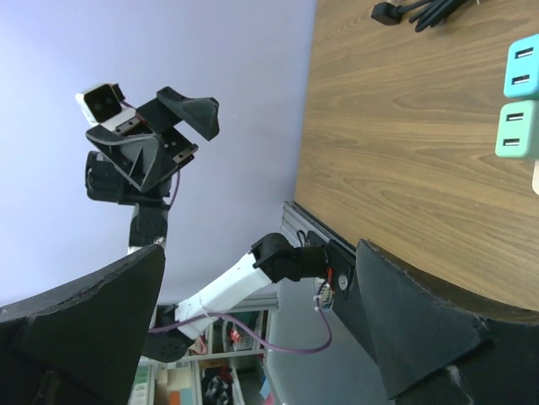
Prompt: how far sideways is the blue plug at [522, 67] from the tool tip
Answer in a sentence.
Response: The lateral offset of the blue plug at [522, 67] from the gripper fingertips is 182 millimetres right.

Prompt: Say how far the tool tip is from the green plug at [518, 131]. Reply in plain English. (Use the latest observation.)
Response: Distance from the fingertips to the green plug at [518, 131]: 210 millimetres.

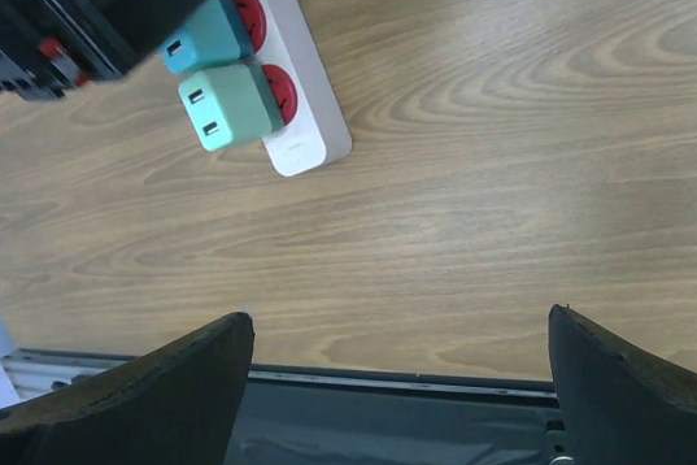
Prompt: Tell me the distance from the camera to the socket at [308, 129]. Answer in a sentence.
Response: The range from the camera to the socket at [308, 129] is 305 millimetres.

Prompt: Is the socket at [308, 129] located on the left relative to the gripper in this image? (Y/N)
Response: Y

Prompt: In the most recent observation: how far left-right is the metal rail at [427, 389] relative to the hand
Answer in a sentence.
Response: The lateral shift required before the jaws line up with the metal rail at [427, 389] is 14 millimetres right.

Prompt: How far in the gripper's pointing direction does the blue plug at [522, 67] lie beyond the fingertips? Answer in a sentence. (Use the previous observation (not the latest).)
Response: The along-axis distance from the fingertips to the blue plug at [522, 67] works out to 139 millimetres.

